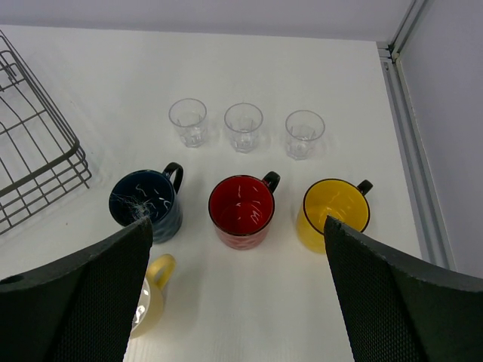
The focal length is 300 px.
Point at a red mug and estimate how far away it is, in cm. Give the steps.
Pixel: (242, 201)
Edge pixels: (234, 248), (246, 175)
Size in pixels = sqrt((246 - 234)^2 + (248 - 175)^2) = 74 px
Physical size ≈ 10.4 cm
Depth = focal length * physical size / size in pixels = 300 * 10.4 / 74 = 42.2 cm
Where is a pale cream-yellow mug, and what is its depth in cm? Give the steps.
Pixel: (149, 308)
Edge pixels: (142, 333), (165, 254)
Size in pixels = sqrt((165 - 142)^2 + (333 - 254)^2) = 82 px
Physical size ≈ 9.1 cm
Depth = focal length * physical size / size in pixels = 300 * 9.1 / 82 = 33.3 cm
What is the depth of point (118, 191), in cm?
41.0
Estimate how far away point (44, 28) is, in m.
0.71
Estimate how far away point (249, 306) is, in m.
0.41
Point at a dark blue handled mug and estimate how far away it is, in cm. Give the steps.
Pixel: (145, 192)
Edge pixels: (109, 201), (178, 203)
Size in pixels = sqrt((178 - 109)^2 + (203 - 201)^2) = 69 px
Physical size ≈ 9.3 cm
Depth = focal length * physical size / size in pixels = 300 * 9.3 / 69 = 40.4 cm
